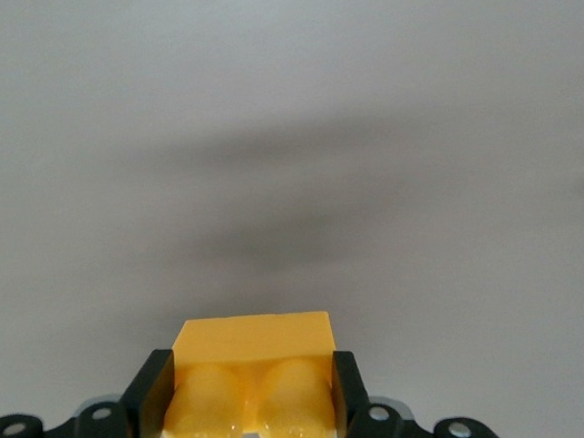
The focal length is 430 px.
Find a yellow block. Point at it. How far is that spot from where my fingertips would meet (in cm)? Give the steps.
Where the fingertips would meet: at (252, 371), depth ≈ 16.4 cm
Yellow block: at (252, 375), depth ≈ 14.8 cm
Forward = object depth - fingertip depth = 14.8 - 16.4 = -1.6 cm
Right of the fingertips ≈ 0.1 cm
Down from the fingertips ≈ -0.5 cm
Total distance = sqrt(forward^2 + right^2 + down^2) = sqrt((-1.6)^2 + 0.1^2 + (-0.5)^2) = 1.7 cm
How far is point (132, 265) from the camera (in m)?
0.404
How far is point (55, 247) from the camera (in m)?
0.396
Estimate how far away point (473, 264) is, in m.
0.414
